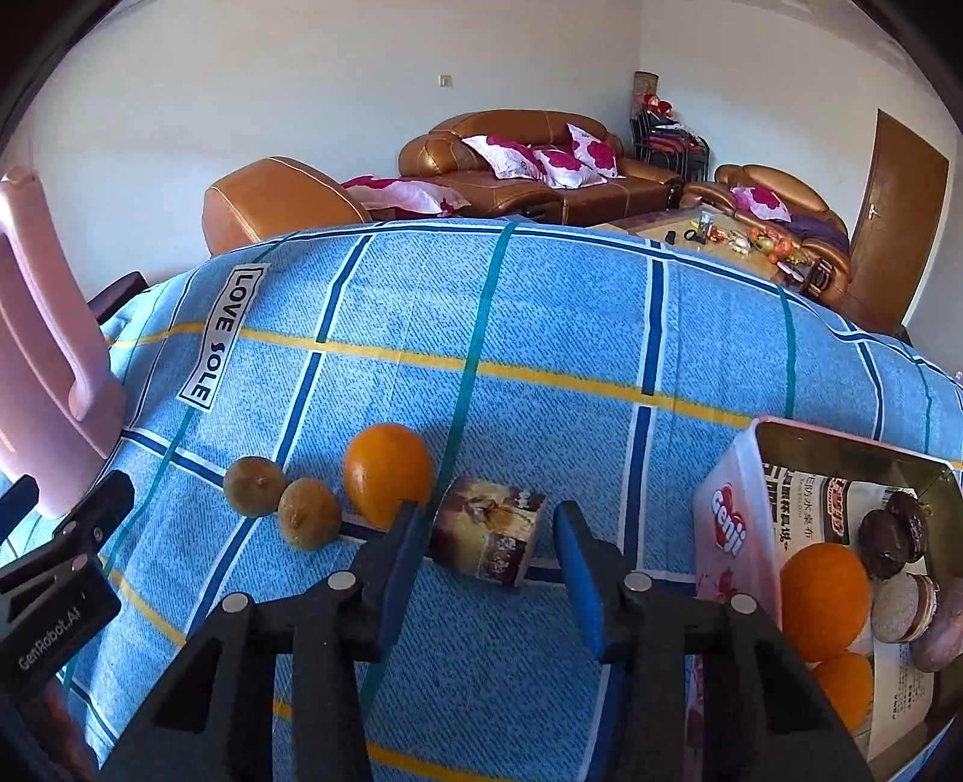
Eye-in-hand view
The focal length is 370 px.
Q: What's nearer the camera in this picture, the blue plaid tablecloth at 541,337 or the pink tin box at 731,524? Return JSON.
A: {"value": "pink tin box"}
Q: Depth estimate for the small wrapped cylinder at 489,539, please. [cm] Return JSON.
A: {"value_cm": 10.4}
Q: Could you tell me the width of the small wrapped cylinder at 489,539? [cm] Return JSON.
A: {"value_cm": 3.1}
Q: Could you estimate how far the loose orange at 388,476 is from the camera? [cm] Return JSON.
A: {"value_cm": 12.3}
